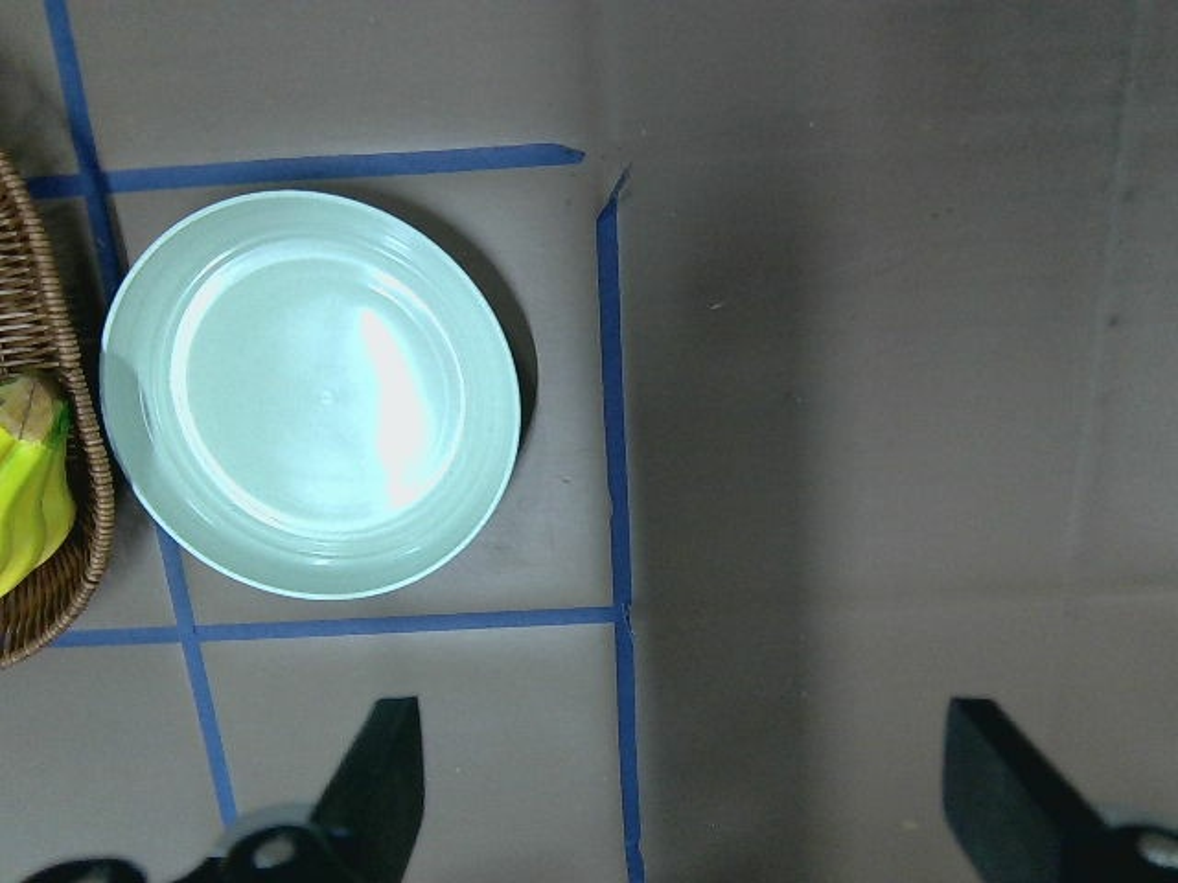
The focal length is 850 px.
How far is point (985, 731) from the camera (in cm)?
13.4
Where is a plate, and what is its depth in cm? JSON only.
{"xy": [313, 387], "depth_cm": 41.8}
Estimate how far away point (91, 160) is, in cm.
39.0
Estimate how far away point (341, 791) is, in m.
0.117
